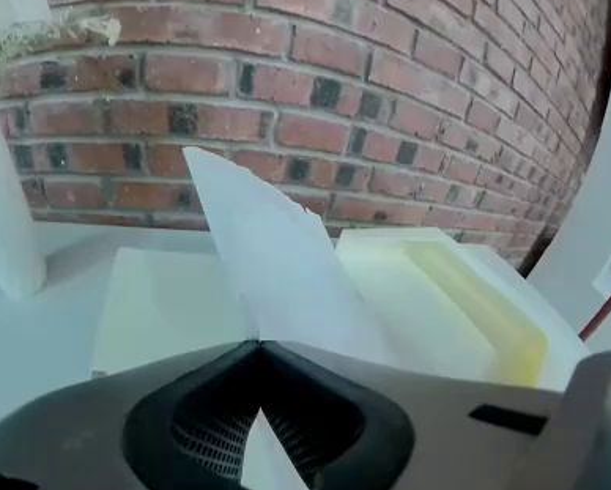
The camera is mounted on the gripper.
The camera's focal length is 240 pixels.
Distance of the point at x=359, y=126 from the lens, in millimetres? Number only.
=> 343
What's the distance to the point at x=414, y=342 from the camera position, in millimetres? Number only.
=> 278
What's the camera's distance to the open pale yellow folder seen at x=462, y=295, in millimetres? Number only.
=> 351
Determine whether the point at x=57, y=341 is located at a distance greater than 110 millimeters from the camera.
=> Yes
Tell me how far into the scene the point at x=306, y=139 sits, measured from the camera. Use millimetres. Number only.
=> 328
